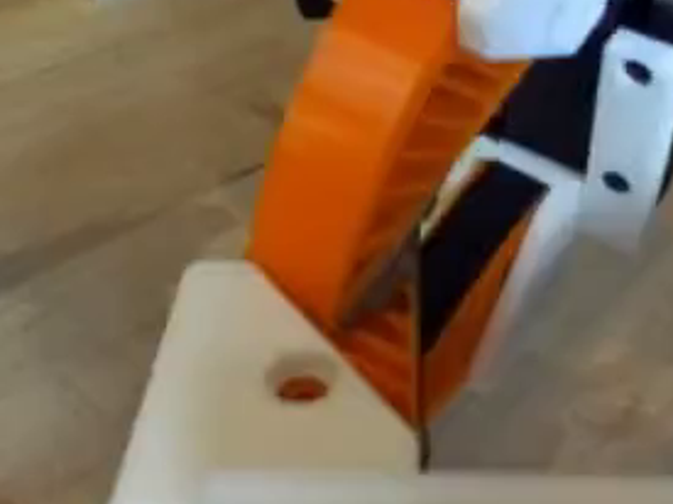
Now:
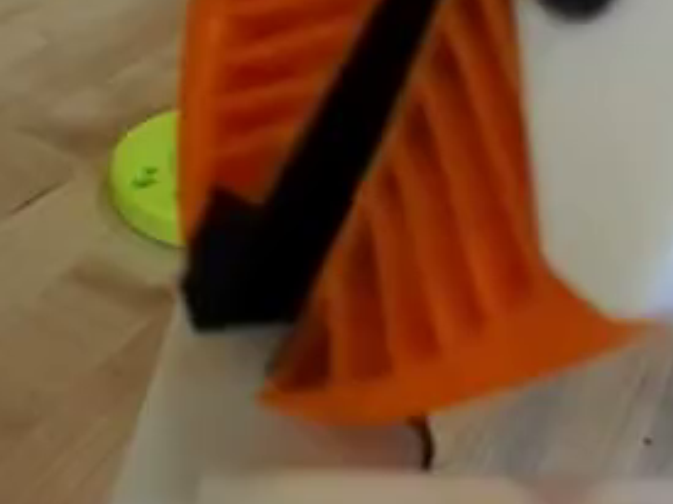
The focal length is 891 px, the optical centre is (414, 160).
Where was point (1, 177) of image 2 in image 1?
[226, 147]
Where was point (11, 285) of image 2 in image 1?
[226, 243]
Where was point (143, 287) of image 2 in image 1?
hidden
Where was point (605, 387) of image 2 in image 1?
out of view
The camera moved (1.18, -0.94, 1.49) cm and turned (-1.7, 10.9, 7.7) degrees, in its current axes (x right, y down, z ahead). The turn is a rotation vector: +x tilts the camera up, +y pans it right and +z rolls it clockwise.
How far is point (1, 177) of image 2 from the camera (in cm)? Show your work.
In image 1: (226, 147)
Lens distortion: small
Without the rotation = (226, 147) rotated by (1.7, -10.9, -7.7) degrees = (38, 158)
Shift in x = 38 - 1 = 37 px
Pixels from centre = 38 - 414 = -376 px
Depth = (focal length · move right - pixels from centre · move ahead) / shift = (891 · 1.18 - (-376) · 1.49) / 37 = (1051.38 - (-560.24)) / 37 = 1611.62 / 37 = 43.6 cm
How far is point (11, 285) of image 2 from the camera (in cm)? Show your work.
In image 1: (226, 243)
Lens distortion: small
Without the rotation = (226, 243) rotated by (1.7, -10.9, -7.7) degrees = (53, 258)
Shift in x = 53 - 11 = 42 px
Pixels from centre = 53 - 414 = -361 px
Depth = (focal length · move right - pixels from centre · move ahead) / shift = (891 · 1.18 - (-361) · 1.49) / 42 = (1051.38 - (-537.89)) / 42 = 1589.27 / 42 = 37.8 cm
